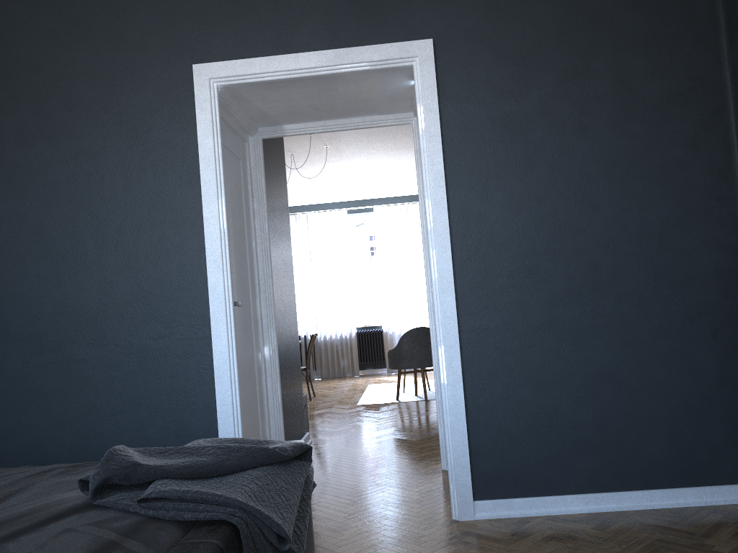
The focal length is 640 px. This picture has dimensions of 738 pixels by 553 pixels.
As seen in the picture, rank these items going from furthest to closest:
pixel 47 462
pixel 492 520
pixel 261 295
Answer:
1. pixel 261 295
2. pixel 47 462
3. pixel 492 520

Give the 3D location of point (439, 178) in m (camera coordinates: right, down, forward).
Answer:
(0.34, -0.51, 3.02)

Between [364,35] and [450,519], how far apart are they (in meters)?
2.35

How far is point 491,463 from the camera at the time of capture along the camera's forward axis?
2.99 m

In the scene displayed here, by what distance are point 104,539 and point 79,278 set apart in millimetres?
2191

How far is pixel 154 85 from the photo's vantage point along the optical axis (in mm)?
3166

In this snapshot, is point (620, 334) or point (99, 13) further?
point (99, 13)

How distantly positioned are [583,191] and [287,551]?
2.22 metres

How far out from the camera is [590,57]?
9.94 feet

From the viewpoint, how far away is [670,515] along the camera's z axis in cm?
280

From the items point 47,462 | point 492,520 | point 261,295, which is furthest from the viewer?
point 261,295

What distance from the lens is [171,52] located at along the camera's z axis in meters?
3.17

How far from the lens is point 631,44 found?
3020 mm

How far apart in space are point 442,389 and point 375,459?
61.1 inches

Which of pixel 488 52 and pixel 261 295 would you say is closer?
pixel 488 52

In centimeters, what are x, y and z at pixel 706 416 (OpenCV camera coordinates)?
(155, 60, 293)

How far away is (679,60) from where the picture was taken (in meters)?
3.00

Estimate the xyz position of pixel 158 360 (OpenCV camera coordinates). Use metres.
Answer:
(-1.02, 0.36, 3.11)

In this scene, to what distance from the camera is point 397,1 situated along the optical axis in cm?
310

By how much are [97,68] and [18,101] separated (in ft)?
1.44

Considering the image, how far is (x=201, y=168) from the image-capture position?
10.2 feet

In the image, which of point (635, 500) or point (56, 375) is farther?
point (56, 375)

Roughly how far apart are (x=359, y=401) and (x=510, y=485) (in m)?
4.47
